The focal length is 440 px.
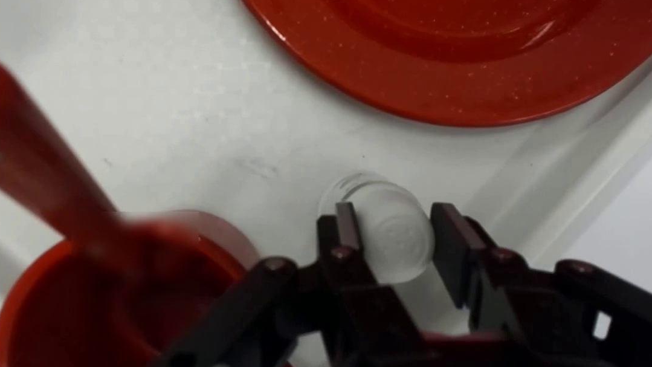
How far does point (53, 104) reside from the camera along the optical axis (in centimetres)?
21.9

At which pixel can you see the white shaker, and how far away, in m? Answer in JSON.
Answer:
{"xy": [399, 233], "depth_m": 0.162}

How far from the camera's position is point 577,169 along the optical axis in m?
0.230

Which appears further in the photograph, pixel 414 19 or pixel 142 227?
pixel 414 19

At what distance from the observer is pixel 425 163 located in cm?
23.5

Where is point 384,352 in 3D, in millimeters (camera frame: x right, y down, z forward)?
(11, 32, 85)

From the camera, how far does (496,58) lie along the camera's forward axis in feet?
0.734

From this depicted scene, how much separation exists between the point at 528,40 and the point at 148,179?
0.204 meters

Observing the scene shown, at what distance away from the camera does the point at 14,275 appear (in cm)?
21.3

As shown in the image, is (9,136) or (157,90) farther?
(157,90)

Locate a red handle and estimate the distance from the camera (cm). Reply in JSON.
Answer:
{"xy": [14, 140], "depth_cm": 7.6}

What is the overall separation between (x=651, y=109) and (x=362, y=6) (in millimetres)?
153

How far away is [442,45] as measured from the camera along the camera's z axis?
22.4cm

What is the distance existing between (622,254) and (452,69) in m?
0.141

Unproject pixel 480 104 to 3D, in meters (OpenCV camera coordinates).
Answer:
(0.075, -0.038, 0.217)

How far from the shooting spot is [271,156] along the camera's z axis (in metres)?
0.227

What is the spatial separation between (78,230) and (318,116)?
14.1 cm

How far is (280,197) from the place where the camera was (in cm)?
22.8

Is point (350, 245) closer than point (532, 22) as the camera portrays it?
Yes
